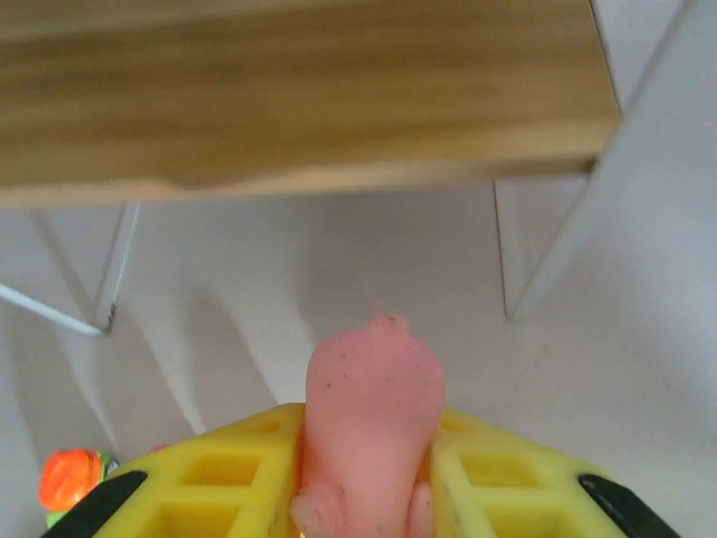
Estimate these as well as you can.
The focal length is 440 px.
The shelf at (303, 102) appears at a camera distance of 15.0 cm.
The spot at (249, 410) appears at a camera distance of 27.2 cm.
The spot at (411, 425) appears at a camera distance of 7.6 cm.
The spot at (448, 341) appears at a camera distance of 27.2 cm.
